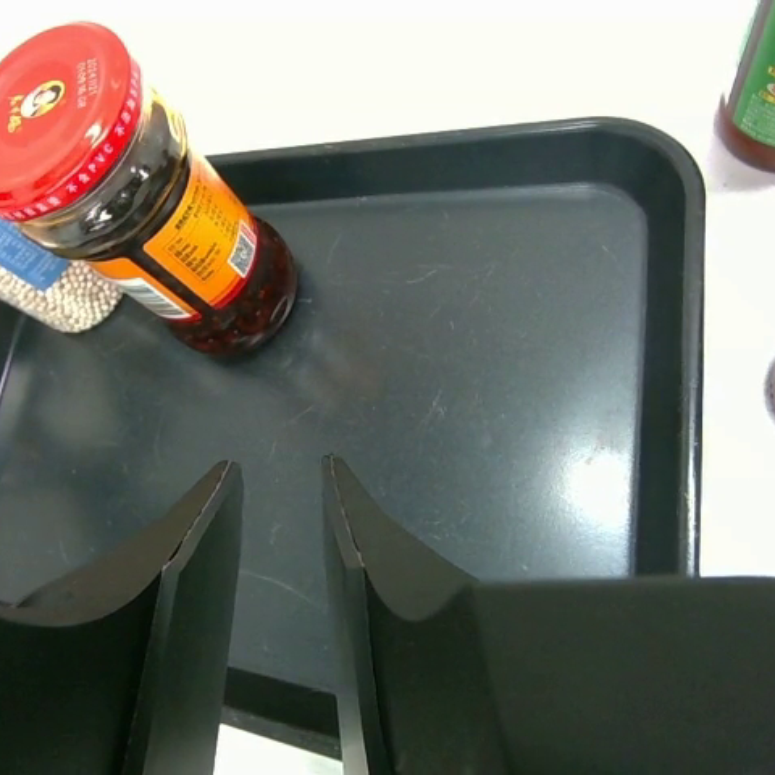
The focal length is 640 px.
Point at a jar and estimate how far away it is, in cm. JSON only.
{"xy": [78, 154], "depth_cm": 17.4}
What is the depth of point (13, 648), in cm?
4.2
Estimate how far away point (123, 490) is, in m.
0.298
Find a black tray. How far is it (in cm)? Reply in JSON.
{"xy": [490, 339], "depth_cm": 25.4}
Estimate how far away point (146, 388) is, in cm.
31.0
